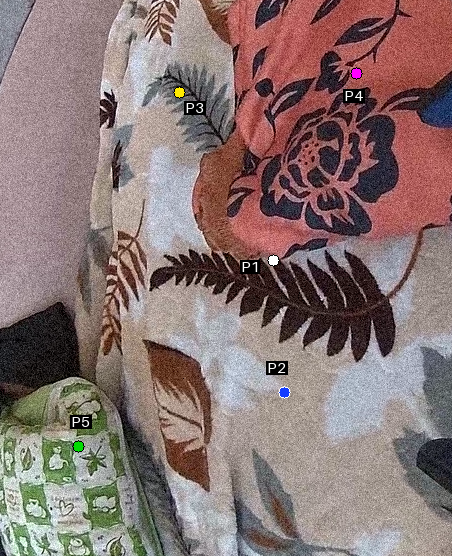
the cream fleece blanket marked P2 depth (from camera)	23.0 cm
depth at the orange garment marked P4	13.9 cm
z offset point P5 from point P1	6.4 cm
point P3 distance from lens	34.2 cm
